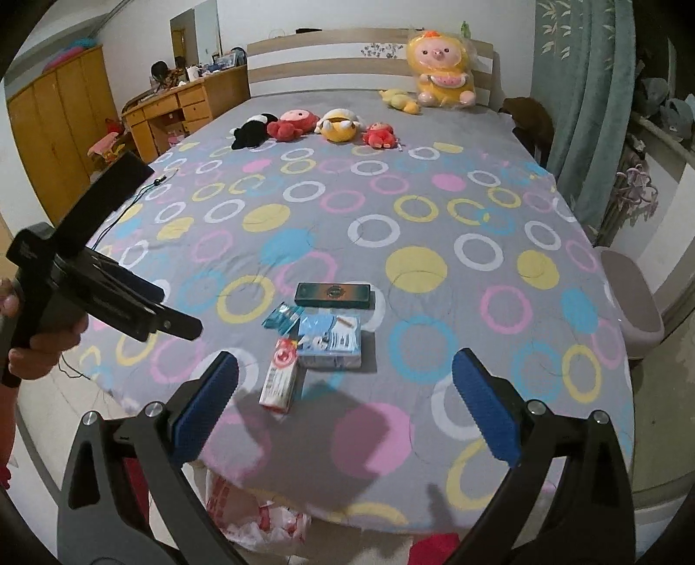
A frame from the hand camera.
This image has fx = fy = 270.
Prompt: The dark flat box seen at column 333, row 294: less than 200 millimetres from camera? Answer yes or no.
Response: No

Prompt: At what distance from the camera does the light blue carton seen at column 332, row 340 appear in mm? Number only.
Response: 340

Prompt: Can you tell how far the crumpled blue wrapper seen at column 283, row 318 is from the camera in mm? Number only.
Response: 382

Prompt: Distance from camera to the red-and-white box seen at column 280, row 380 minus distance to pixel column 316, row 452: what is it in mm? Number only.
Response: 42

